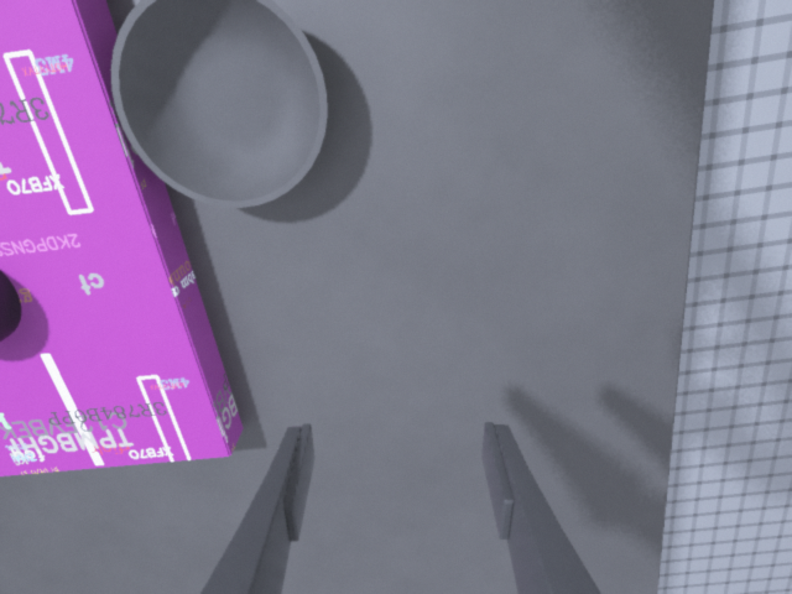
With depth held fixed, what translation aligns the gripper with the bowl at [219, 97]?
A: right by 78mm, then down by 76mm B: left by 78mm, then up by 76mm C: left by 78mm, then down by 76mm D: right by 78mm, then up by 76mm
B
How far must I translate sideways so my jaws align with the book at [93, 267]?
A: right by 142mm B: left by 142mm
B
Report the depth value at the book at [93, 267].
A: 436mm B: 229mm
B
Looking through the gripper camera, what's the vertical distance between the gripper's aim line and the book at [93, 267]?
Up by 3mm.
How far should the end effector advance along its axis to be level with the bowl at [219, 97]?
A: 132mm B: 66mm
A
